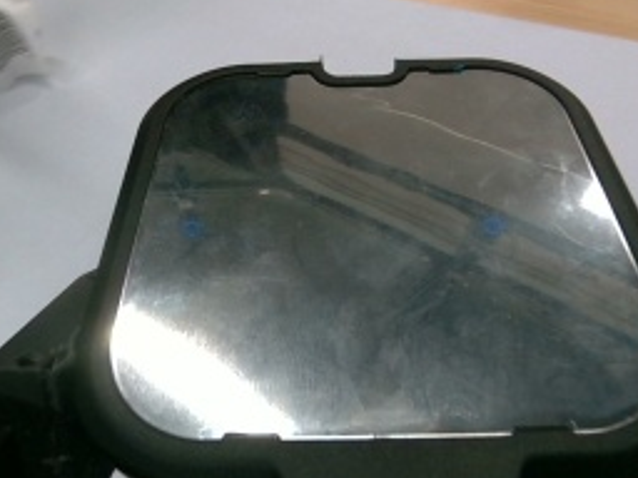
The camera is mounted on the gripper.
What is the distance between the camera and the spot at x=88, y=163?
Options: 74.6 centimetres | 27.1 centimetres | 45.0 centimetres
27.1 centimetres
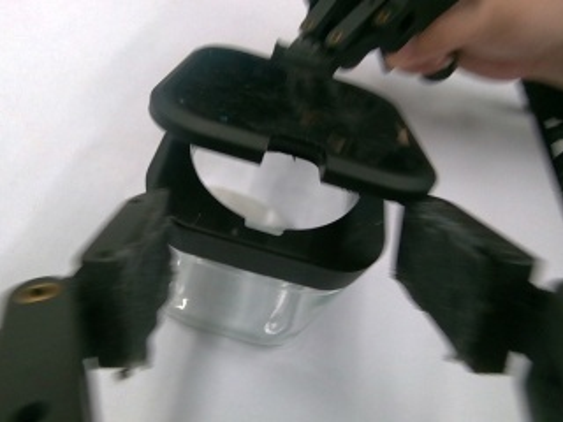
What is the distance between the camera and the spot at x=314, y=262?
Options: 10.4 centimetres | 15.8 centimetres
10.4 centimetres
